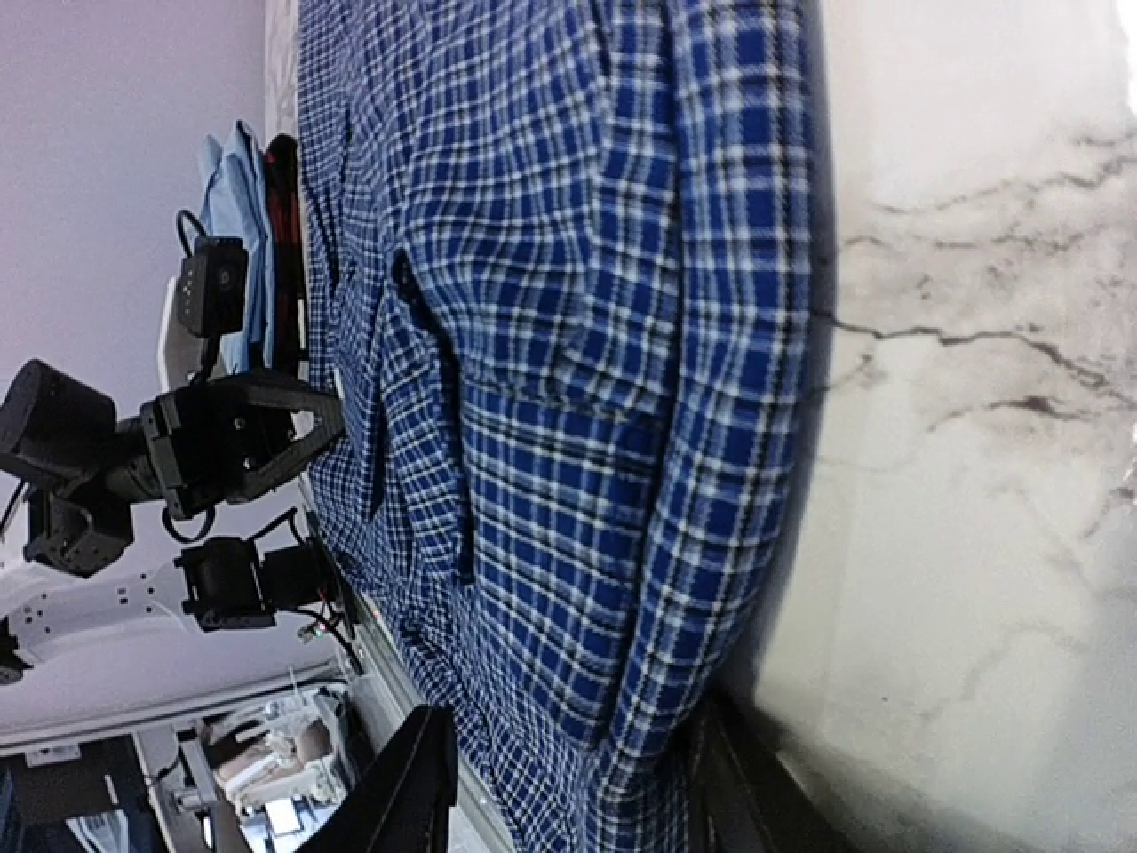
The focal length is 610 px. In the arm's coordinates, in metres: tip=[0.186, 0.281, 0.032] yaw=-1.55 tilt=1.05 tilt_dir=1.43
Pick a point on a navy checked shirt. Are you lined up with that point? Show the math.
Navy checked shirt: pixel (558, 191)
Spot straight below the gripper: (576, 725)
Offset right in the picture: about -0.016 m
Offset up in the picture: about 0.084 m
Picture right, in the arm's axes = (cos(yaw), sin(yaw)) = (cos(-1.55), sin(-1.55)) = (0.021, -1.000)
Picture up, in the arm's axes = (-sin(yaw), cos(yaw)) = (1.000, 0.021)
Move = offset right * picture right + offset up * picture up = -0.016 * (0.021, -1.000) + 0.084 * (1.000, 0.021) = (0.084, 0.018) m
New position = tip + move = (0.186, 0.281) + (0.084, 0.018) = (0.270, 0.299) m
Length of the move = sqrt(0.084^2 + 0.018^2) = 0.086 m
Lined up (within 0.02 m)? 0.086 >= 0.02, so no
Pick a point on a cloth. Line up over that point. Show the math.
Cloth: pixel (235, 205)
Spot straight below the gripper: (576, 725)
Offset right in the picture: about -0.421 m
Offset up in the picture: about 0.115 m
Picture right, in the arm's axes = (cos(yaw), sin(yaw)) = (cos(-1.55), sin(-1.55)) = (0.021, -1.000)
Picture up, in the arm's axes = (-sin(yaw), cos(yaw)) = (1.000, 0.021)
Move = offset right * picture right + offset up * picture up = -0.421 * (0.021, -1.000) + 0.115 * (1.000, 0.021) = (0.106, 0.423) m
New position = tip + move = (0.186, 0.281) + (0.106, 0.423) = (0.292, 0.704) m
Length of the move = sqrt(0.106^2 + 0.423^2) = 0.436 m
Already lined up (within 0.02 m)? 0.436 >= 0.02, so no
